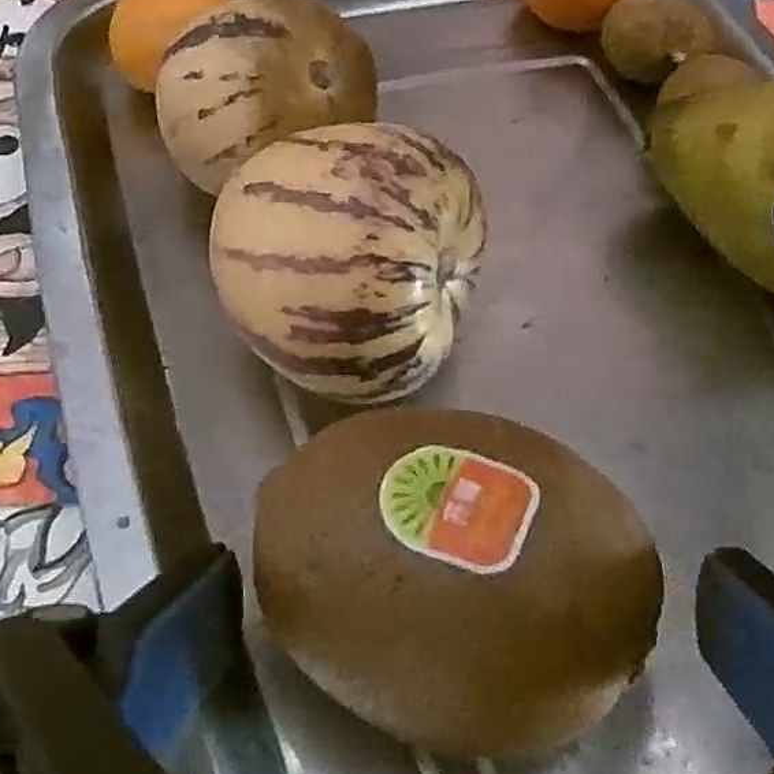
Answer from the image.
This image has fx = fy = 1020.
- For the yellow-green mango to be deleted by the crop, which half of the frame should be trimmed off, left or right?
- Right.
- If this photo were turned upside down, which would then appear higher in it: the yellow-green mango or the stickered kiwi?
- The stickered kiwi.
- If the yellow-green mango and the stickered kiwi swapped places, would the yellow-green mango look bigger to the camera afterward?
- Yes.
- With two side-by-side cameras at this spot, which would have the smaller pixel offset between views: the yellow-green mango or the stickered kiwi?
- The yellow-green mango.
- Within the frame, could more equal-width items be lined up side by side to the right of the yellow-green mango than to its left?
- No.
